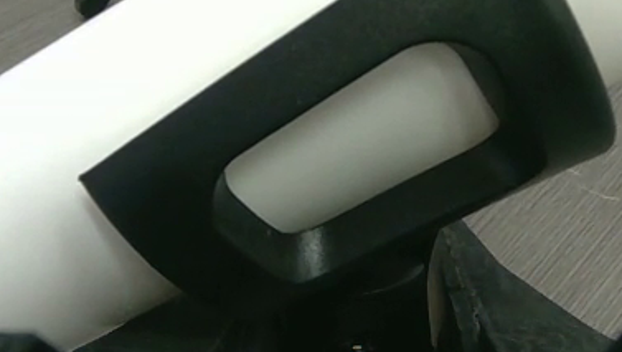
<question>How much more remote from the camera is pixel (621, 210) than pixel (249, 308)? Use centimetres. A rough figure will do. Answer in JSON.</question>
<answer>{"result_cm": 24}</answer>
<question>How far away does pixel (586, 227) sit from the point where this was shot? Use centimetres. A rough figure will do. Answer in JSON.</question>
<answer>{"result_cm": 31}</answer>
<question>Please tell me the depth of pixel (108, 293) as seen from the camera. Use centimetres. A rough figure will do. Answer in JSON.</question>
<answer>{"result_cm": 8}</answer>
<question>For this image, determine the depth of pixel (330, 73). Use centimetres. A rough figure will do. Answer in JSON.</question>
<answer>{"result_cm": 6}</answer>
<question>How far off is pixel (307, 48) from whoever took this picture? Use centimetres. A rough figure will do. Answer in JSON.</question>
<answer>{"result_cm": 6}</answer>
